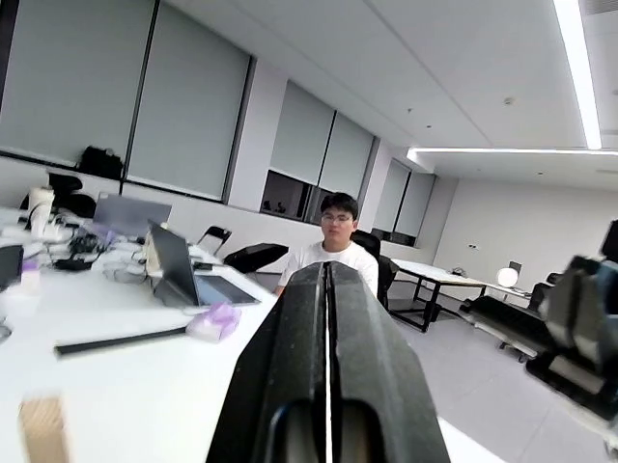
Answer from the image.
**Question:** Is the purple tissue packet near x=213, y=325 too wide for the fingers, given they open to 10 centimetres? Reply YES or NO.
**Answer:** NO

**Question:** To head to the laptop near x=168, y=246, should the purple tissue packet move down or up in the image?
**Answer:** up

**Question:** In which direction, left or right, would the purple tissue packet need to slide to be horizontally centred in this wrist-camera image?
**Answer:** right

